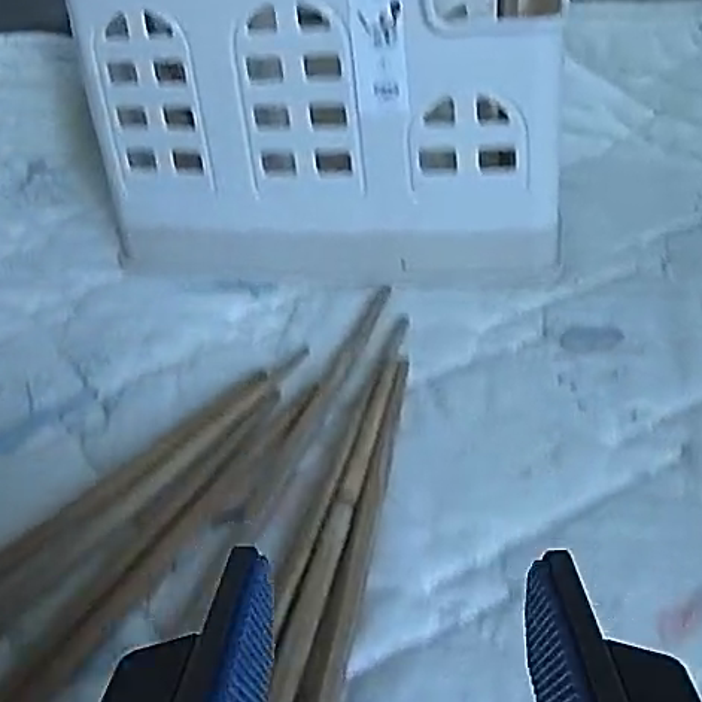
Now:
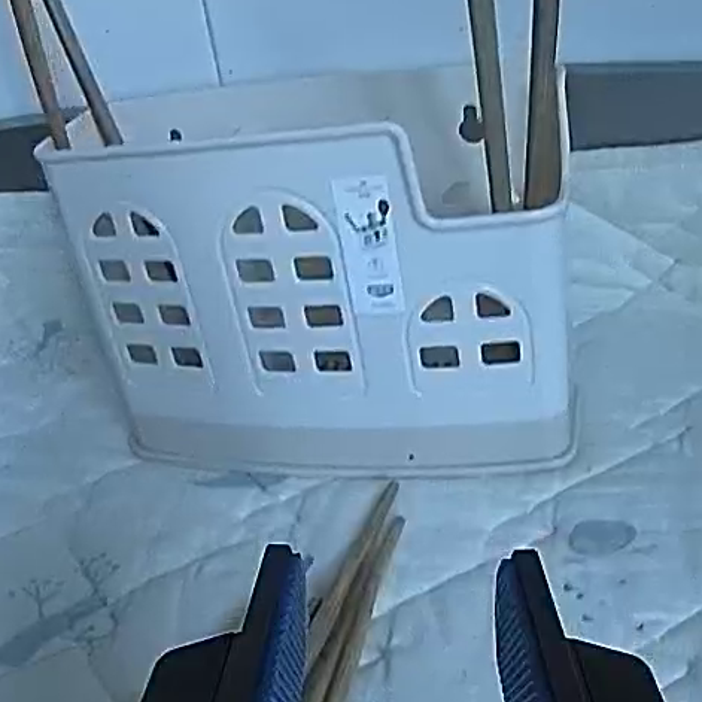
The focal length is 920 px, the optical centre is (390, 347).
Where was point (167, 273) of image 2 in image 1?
[176, 74]
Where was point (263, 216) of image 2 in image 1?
[277, 14]
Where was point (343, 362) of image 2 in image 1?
[344, 163]
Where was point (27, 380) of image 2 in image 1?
[12, 210]
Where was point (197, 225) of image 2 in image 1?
[211, 23]
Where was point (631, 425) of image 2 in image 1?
[615, 250]
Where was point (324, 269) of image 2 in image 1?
[332, 67]
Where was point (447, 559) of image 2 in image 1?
[442, 354]
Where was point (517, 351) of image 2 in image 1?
[513, 158]
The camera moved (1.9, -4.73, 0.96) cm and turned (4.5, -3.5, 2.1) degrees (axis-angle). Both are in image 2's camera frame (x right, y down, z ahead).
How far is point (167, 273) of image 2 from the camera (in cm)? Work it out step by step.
In image 1: (176, 74)
Lens distortion: too large to triangulate
Depth ~ 33.5 cm
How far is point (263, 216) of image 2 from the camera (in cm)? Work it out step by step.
In image 1: (277, 14)
Lens distortion: too large to triangulate
Depth ~ 31.0 cm
